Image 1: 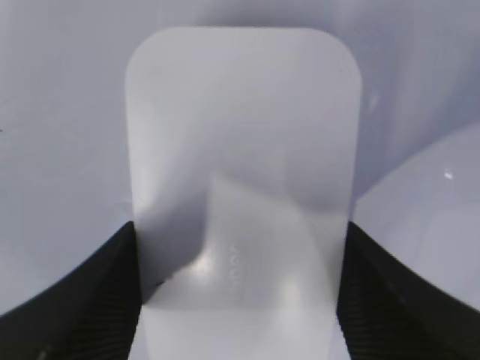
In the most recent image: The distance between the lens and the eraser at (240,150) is 9.8 centimetres.
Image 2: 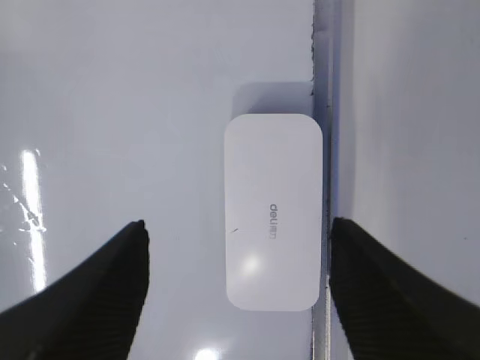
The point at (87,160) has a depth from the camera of 26.3 centimetres.
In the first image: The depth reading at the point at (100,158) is 14.0 centimetres.
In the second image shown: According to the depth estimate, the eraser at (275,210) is 23.0 centimetres from the camera.
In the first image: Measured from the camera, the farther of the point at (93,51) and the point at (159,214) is the point at (93,51).
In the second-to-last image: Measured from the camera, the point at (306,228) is 10.4 centimetres away.
